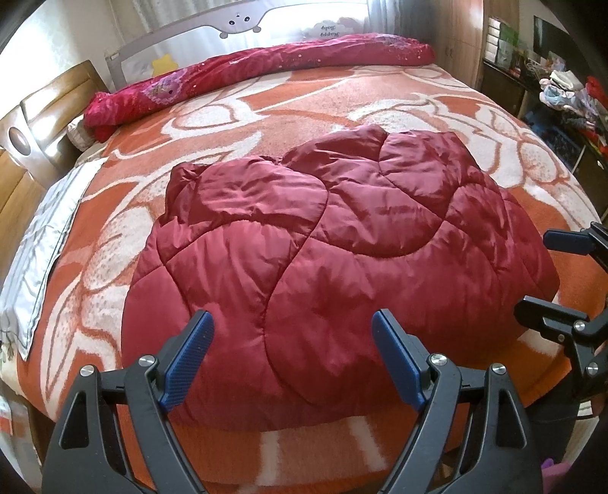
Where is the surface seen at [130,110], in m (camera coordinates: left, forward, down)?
(0.703, 0.700, -0.602)

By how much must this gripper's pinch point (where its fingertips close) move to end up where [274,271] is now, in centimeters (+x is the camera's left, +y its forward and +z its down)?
(1.3, 3.6, -1.9)

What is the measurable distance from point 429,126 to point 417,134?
26.5cm

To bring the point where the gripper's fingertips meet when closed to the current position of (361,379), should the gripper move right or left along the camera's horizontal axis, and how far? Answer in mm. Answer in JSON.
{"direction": "right", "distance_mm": 44}

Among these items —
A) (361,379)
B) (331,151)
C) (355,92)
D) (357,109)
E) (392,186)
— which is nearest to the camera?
(361,379)

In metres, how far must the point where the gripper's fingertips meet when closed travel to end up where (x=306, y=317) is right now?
0.02

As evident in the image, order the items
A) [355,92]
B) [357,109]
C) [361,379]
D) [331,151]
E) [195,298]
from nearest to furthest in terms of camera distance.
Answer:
1. [361,379]
2. [195,298]
3. [331,151]
4. [357,109]
5. [355,92]

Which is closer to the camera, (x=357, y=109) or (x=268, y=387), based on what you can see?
(x=268, y=387)

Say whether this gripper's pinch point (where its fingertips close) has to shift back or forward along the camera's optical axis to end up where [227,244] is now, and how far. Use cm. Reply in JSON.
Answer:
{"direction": "forward", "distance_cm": 6.0}

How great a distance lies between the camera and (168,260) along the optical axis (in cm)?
19.7

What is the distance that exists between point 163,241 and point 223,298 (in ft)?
0.34

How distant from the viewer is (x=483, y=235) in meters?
0.16

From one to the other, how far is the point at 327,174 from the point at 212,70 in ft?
2.95

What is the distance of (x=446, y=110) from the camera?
1.524 ft

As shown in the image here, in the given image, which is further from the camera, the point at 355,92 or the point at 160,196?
the point at 355,92

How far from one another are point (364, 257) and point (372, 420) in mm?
158

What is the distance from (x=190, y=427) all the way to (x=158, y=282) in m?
0.16

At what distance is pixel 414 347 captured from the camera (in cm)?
7.7

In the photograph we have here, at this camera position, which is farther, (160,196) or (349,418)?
(160,196)

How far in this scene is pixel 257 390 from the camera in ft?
0.42

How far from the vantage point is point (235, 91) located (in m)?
0.68

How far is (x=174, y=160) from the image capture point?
0.47m

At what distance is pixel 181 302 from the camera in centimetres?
16.8

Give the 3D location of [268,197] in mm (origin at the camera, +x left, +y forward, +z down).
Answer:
(23, 219, -50)

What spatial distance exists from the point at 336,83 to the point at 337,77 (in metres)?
0.07

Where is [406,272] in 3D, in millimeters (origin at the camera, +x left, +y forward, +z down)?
(-79, 149, 16)

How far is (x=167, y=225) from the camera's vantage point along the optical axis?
0.23 m
